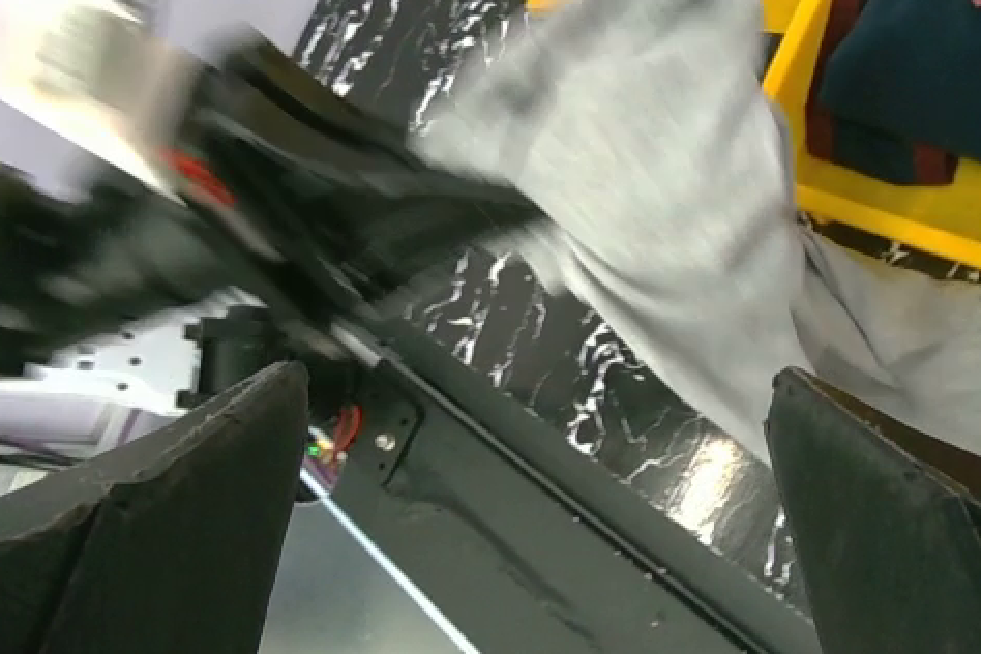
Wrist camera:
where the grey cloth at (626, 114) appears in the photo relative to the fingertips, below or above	above
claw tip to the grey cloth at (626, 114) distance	143 millimetres
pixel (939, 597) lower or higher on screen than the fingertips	lower
